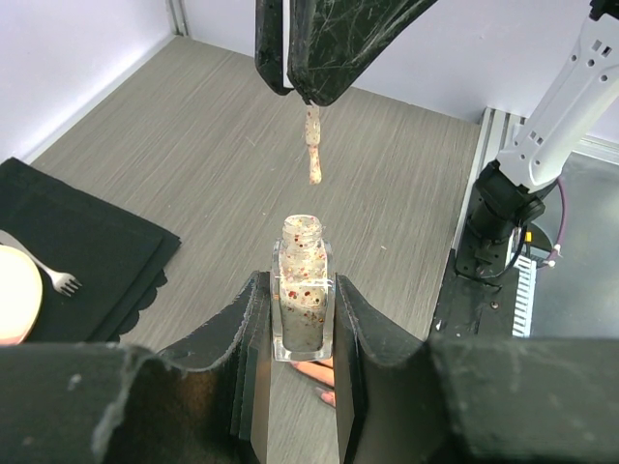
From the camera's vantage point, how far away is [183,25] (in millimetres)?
889

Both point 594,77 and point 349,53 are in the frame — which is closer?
point 349,53

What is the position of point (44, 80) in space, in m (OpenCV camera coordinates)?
(-0.460, -0.265, 0.649)

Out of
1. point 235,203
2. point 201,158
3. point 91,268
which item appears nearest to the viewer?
point 91,268

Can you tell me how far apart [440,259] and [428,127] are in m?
0.296

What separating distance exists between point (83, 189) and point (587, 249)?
81.3cm

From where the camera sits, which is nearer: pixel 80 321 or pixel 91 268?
pixel 80 321

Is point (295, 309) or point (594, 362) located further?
point (295, 309)

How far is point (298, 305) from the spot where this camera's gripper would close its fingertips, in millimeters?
35

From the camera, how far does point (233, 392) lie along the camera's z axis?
0.067 meters

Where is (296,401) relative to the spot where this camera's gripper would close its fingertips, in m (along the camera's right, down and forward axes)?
(-0.013, 0.183, 0.306)

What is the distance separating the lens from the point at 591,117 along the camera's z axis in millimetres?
377

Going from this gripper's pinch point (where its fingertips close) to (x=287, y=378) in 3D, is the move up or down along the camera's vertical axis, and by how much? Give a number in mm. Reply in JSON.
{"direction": "down", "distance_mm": 161}

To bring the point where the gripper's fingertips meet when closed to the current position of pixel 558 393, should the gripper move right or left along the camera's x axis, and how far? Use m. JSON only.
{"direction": "right", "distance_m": 0.024}

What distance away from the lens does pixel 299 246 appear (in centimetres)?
11.6

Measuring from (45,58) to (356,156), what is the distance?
0.558 meters

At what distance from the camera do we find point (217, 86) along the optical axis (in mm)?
773

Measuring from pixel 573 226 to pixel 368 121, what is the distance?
15.68 inches

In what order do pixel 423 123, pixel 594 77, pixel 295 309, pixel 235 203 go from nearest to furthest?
1. pixel 295 309
2. pixel 594 77
3. pixel 235 203
4. pixel 423 123

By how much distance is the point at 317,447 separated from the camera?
16.92 inches

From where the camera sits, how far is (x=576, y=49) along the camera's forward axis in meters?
0.356

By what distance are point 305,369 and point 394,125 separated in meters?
0.494

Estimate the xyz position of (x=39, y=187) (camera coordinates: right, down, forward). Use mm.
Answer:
(-434, -75, 601)

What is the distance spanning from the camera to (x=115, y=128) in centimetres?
69.5

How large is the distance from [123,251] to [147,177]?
5.89 inches

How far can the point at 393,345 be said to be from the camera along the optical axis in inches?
3.11

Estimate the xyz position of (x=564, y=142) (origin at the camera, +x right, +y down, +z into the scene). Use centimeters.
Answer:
(27.5, -9.9, 40.6)
